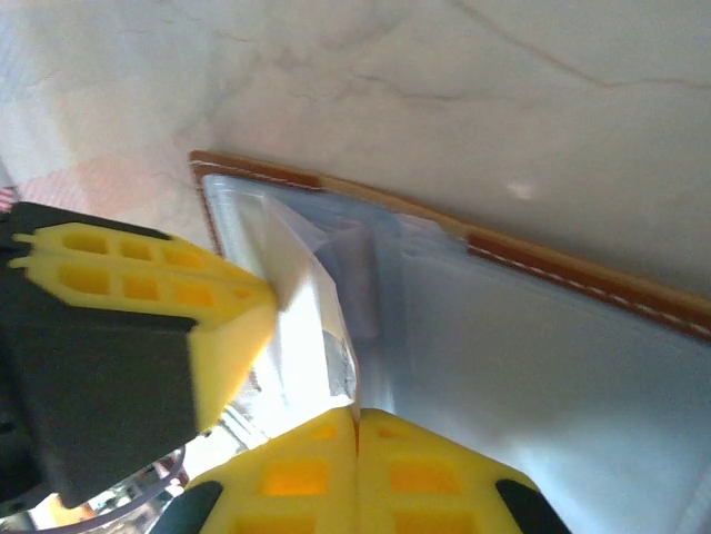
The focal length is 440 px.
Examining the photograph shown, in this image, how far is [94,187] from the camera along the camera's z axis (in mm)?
252

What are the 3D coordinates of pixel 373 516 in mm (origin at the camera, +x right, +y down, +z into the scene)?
(3, 31, 55)

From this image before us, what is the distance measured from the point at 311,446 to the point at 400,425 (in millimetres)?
18

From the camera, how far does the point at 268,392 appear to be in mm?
205

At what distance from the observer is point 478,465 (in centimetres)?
6.6

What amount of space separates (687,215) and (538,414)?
0.050m

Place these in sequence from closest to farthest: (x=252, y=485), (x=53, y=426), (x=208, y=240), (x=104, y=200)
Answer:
(x=252, y=485) < (x=53, y=426) < (x=208, y=240) < (x=104, y=200)

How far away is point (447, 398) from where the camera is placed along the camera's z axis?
10.8 cm

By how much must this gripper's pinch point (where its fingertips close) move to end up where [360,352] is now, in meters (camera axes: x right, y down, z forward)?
(0.001, -0.013, 0.024)

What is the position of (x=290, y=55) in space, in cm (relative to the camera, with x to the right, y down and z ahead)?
(-1.3, -4.6, 9.3)

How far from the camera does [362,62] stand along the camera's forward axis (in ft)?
0.266

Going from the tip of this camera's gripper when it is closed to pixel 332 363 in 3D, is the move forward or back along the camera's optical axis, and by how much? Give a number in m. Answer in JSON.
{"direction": "forward", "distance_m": 0.032}

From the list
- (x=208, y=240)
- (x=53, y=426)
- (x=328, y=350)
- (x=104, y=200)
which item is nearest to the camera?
(x=53, y=426)

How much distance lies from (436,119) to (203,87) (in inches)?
3.03

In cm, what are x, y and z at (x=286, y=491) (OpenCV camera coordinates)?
(-1.0, 3.6, 7.0)

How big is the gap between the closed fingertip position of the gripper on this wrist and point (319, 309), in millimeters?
35

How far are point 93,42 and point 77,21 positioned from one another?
0.037 feet

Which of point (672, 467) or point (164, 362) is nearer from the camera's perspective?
point (672, 467)

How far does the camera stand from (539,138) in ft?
0.214

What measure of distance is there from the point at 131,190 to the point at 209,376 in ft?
0.459

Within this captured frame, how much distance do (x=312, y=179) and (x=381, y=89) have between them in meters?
0.031

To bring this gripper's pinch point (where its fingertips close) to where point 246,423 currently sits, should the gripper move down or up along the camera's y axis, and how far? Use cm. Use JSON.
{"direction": "down", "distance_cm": 5.9}

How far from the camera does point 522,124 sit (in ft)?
0.216

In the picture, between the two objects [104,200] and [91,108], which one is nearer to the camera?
[91,108]

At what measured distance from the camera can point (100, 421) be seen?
0.095m

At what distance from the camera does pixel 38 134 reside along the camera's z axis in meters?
0.285

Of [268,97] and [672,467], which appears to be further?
[268,97]
